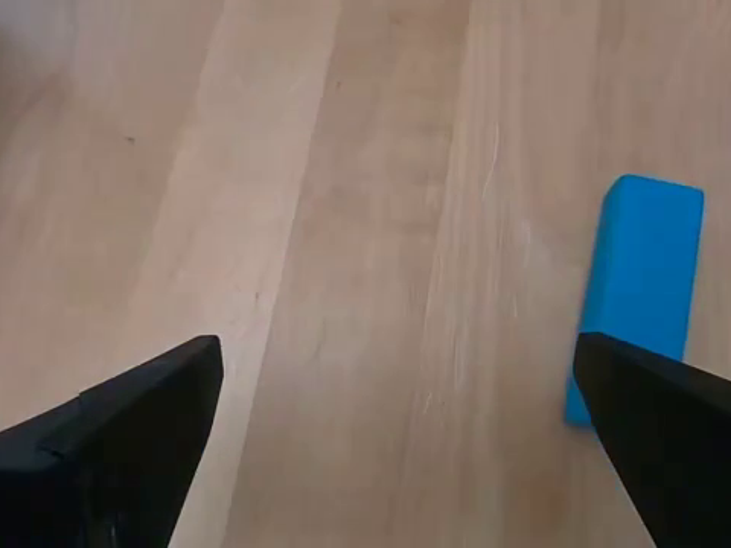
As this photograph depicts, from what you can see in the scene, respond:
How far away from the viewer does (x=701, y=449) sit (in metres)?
0.074

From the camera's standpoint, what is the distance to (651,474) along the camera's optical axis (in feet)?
0.277

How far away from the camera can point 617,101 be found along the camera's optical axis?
0.171 metres

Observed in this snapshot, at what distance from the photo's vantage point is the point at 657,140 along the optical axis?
0.547 ft

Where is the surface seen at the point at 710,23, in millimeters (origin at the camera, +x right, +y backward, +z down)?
(123, -179, -89)

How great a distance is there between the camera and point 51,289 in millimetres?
158

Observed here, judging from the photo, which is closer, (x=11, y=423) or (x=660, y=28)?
(x=11, y=423)

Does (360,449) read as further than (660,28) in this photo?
No

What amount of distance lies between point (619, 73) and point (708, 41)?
0.035 meters

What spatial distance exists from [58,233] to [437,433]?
0.140 meters

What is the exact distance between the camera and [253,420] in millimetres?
146

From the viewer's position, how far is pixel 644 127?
168mm

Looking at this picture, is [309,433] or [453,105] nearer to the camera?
[309,433]

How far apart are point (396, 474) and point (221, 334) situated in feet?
0.221

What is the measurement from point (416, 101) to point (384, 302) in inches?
2.87

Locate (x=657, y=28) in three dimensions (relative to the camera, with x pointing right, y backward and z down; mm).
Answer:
(104, -179, -88)

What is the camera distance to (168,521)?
8.3cm

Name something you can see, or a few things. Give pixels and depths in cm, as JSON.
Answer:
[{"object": "lone blue block", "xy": [637, 289], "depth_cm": 13.9}]
